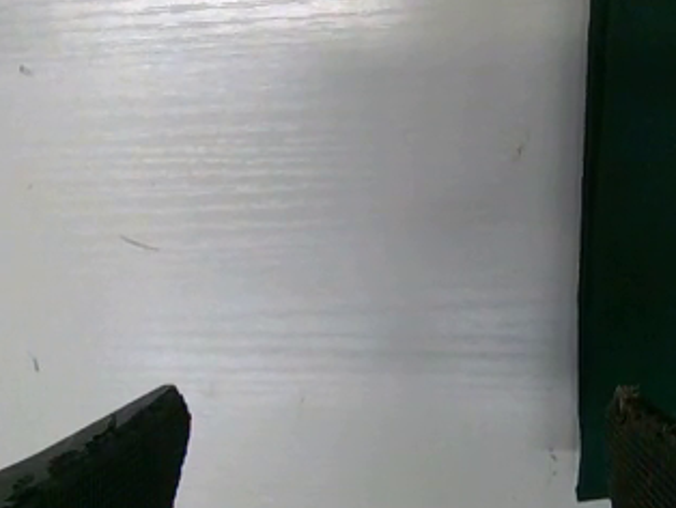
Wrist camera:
How far does the spot at pixel (489, 63) lie from the point of view of this shot? Tell me briefly. Answer: 9.2 inches, roughly.
How far does the spot at pixel (392, 459) lie from the point of view of this shot? Tell me briefly. Answer: 10.9 inches, roughly.
How far does the spot at pixel (244, 82) lie from the point of view of this shot? Tell me briefly. Answer: 9.5 inches, roughly.
How far does the spot at pixel (293, 283) lie from the point of view of this shot? Tell me briefly. Answer: 10.2 inches, roughly.
How far does the spot at pixel (407, 278) lie from the point of view of this shot? Tell me briefly. Answer: 10.1 inches, roughly.
How far does the spot at pixel (149, 5) lie from the point of view of this shot? Tell me briefly. Answer: 9.4 inches, roughly.
Find the distance between the spot at pixel (69, 304) and the camera. Tell me briefly. Answer: Around 10.6 inches.
Could you work out the distance between the spot at pixel (293, 283) and the spot at pixel (244, 82)? Tell me briefly. Answer: Just about 2.4 inches.
